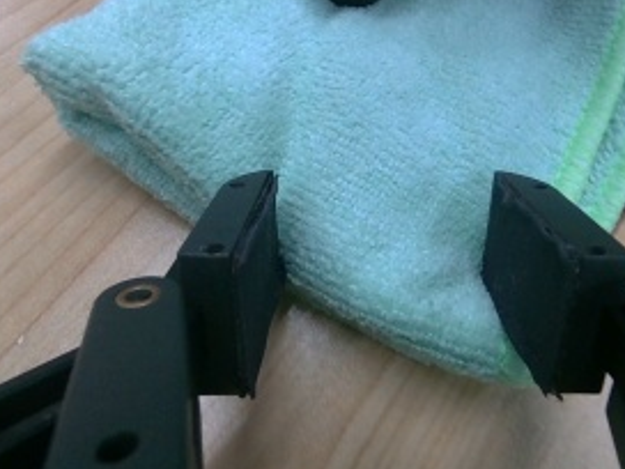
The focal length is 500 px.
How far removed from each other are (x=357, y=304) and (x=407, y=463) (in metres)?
0.034

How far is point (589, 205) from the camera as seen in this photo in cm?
10.4

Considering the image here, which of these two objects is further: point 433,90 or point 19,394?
point 433,90

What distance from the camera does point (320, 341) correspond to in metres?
0.106

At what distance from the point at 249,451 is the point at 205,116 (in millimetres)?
65

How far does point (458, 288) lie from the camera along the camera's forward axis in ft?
0.302

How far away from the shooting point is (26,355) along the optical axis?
0.342ft

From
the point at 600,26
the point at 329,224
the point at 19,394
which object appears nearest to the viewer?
the point at 19,394

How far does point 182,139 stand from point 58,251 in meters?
0.042

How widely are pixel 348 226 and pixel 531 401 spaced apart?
0.175 feet

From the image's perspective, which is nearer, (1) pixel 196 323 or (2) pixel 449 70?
(1) pixel 196 323

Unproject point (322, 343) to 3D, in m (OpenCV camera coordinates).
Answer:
(0.002, 0.023, 0.106)

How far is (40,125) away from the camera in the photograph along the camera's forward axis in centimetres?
12.9

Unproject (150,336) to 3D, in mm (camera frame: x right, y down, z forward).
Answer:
(-20, 13, 65)

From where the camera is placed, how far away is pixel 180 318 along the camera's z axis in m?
0.067

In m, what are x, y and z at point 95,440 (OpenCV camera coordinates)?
(-0.022, 0.021, 0.052)

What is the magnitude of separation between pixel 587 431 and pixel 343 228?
6.5 cm

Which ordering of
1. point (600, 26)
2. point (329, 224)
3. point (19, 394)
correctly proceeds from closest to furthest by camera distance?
point (19, 394)
point (329, 224)
point (600, 26)

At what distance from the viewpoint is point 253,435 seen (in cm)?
9.8

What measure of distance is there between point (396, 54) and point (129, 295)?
7.7 cm

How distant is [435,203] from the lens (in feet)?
0.318

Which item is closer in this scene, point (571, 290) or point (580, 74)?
point (571, 290)

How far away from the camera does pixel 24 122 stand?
0.423 feet
